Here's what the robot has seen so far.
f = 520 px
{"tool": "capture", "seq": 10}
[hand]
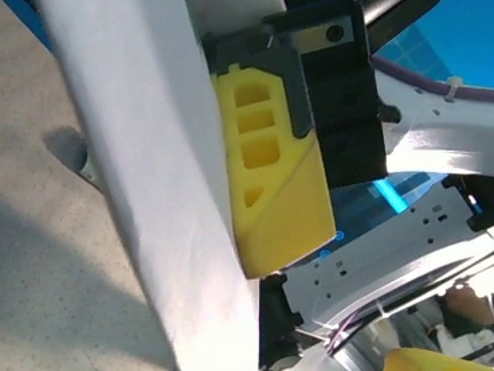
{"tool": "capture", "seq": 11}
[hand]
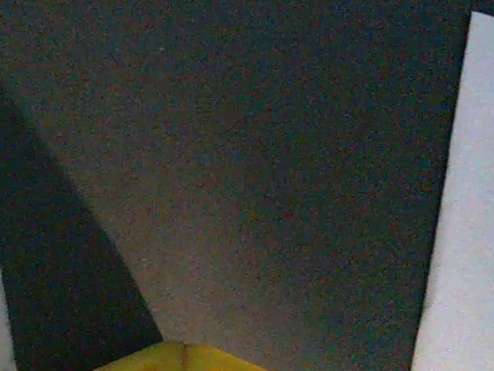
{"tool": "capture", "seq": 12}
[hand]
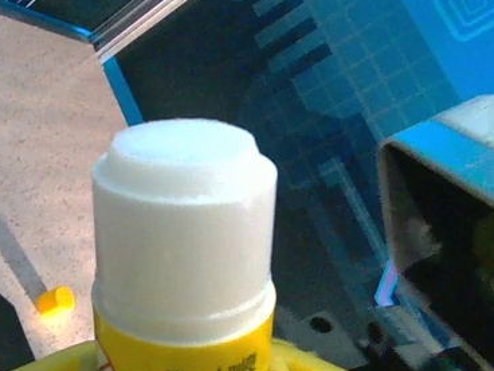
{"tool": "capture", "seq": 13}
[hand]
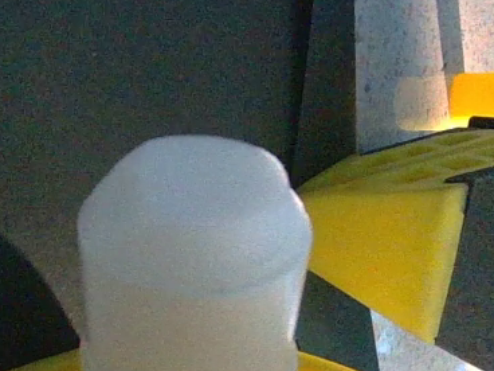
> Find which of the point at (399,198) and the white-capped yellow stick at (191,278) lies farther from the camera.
The point at (399,198).
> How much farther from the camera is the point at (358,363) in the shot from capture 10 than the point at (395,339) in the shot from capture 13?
0.793 m.
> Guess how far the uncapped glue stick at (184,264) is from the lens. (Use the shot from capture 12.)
Roughly 0.058 m.
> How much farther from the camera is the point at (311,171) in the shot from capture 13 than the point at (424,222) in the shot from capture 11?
0.023 m.
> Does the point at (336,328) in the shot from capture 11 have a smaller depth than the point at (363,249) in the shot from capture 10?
Yes.
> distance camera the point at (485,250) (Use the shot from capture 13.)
Roughly 0.117 m.
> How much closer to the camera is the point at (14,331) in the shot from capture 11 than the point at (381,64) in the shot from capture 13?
0.104 m.
